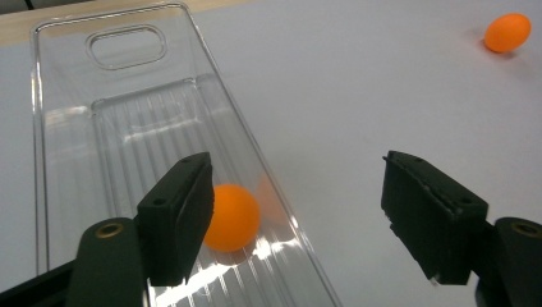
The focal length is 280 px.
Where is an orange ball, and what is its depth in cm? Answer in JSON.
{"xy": [509, 30], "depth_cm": 30.1}
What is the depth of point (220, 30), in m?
0.305
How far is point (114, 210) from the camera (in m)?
0.193
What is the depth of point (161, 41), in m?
0.226
